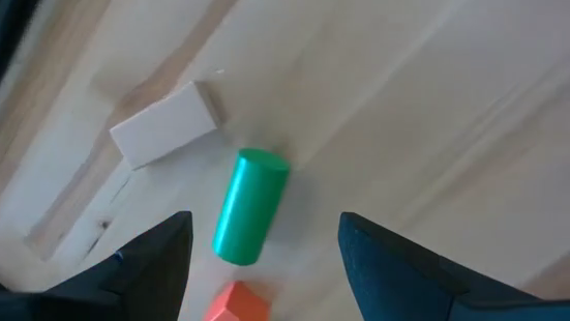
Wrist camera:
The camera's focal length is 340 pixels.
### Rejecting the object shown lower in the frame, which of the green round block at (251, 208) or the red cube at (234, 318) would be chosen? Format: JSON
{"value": "the green round block"}

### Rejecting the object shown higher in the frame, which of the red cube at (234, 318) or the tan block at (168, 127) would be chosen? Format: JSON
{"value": "the red cube"}

